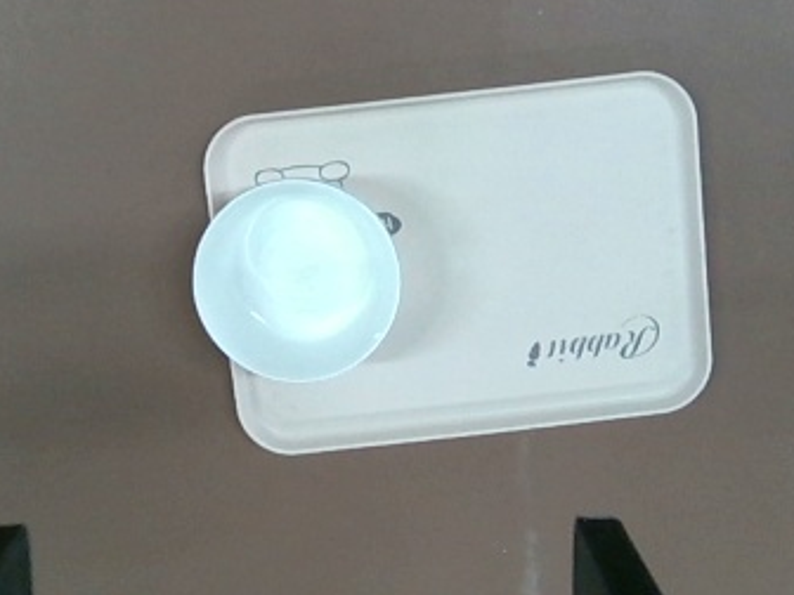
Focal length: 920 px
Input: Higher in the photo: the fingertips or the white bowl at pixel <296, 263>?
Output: the white bowl at pixel <296, 263>
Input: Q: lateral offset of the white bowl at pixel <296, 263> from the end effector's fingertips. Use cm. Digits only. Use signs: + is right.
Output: -3.2
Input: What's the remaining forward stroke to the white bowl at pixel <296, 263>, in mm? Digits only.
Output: 400
